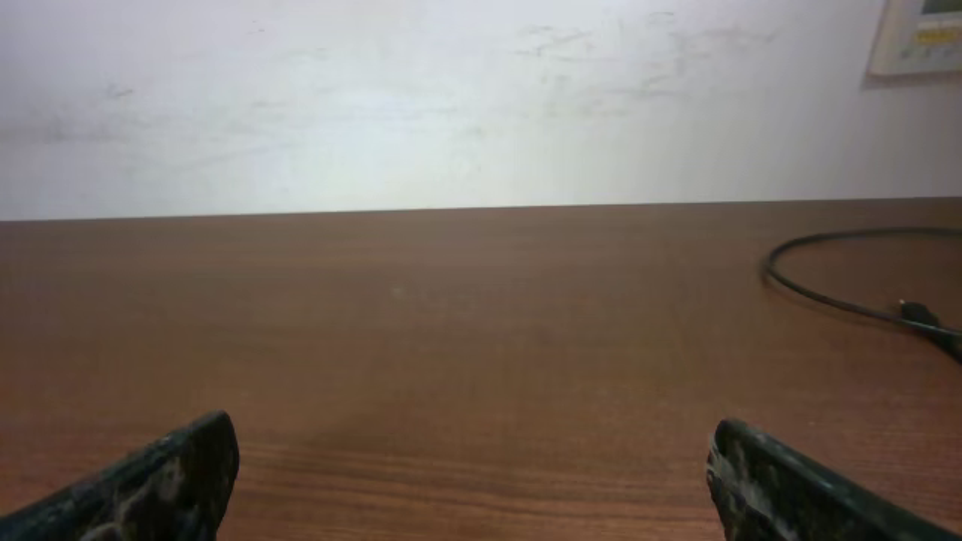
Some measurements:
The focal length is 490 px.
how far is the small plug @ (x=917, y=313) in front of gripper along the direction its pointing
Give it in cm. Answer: About 26.1 centimeters, forward only.
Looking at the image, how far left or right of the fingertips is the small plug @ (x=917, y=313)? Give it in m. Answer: Roughly 0.343 meters right.
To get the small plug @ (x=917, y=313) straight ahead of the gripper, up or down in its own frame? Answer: Shift down.
